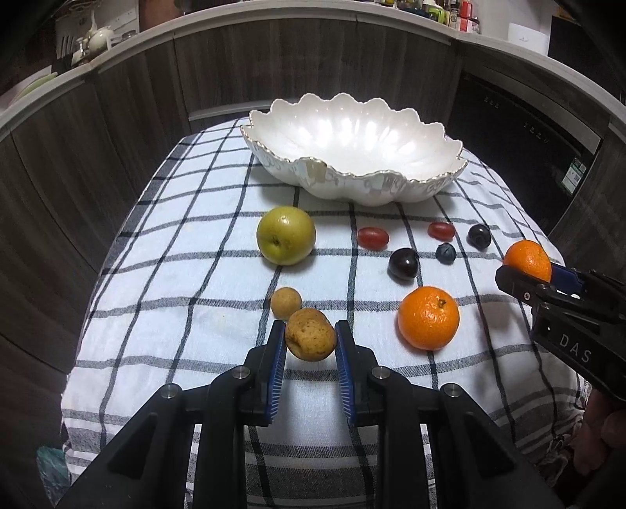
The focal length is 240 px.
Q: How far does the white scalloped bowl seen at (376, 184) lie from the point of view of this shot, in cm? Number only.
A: 18.5
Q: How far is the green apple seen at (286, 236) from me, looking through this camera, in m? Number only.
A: 0.175
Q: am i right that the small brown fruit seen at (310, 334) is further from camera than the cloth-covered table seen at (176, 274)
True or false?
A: false
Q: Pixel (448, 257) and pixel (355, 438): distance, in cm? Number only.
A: 17.4
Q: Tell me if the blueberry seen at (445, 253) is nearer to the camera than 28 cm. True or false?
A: true
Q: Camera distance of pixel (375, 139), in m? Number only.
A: 0.344
